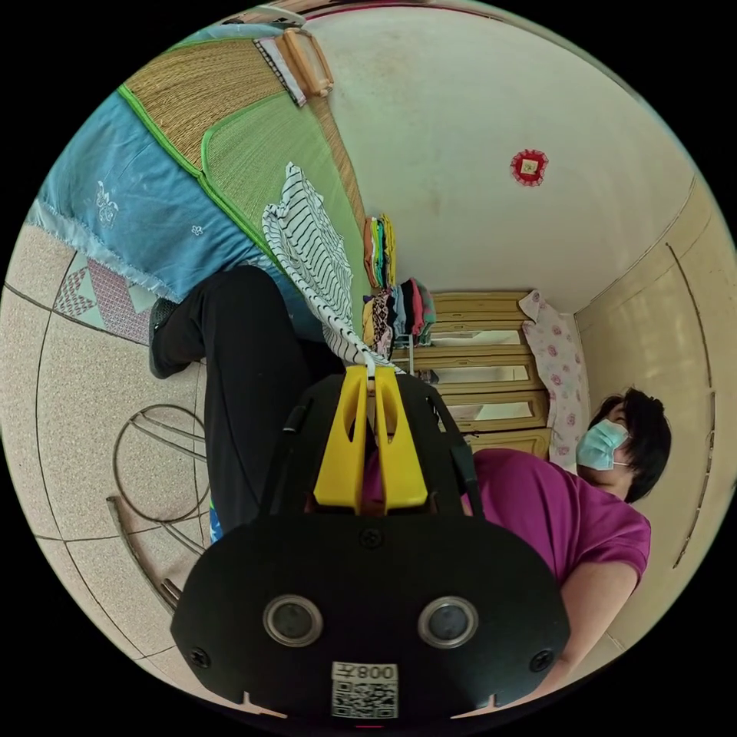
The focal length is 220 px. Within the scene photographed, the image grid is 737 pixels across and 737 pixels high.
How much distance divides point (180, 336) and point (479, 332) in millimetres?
2403

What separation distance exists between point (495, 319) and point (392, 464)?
2494 millimetres

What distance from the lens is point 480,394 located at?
2002mm

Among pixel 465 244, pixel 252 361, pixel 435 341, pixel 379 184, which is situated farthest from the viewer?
pixel 435 341

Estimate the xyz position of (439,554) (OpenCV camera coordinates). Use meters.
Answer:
(0.018, 0.046, 0.042)

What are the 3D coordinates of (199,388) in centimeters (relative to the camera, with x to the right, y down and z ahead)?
(-72.0, 5.6, 73.8)

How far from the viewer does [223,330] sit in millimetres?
291

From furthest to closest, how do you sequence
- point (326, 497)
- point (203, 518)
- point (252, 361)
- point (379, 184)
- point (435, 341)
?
point (435, 341)
point (379, 184)
point (203, 518)
point (252, 361)
point (326, 497)

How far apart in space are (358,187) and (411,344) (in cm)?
144.2

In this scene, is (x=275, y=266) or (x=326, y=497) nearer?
(x=326, y=497)

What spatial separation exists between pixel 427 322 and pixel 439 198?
1.02 metres

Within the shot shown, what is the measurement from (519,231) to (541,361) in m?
1.27

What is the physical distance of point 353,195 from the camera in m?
1.01

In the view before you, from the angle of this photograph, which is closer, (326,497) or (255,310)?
(326,497)

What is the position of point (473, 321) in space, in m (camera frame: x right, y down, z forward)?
(1.099, -0.577, 2.133)

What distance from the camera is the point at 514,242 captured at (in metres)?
1.42

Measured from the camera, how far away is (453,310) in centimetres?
221.1

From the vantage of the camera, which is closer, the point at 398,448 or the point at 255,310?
the point at 398,448

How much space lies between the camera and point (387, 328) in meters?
1.28

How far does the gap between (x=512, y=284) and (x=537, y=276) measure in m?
0.30

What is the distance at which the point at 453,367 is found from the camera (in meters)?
2.12

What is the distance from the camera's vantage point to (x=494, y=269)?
1.82m

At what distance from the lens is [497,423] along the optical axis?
73.01 inches
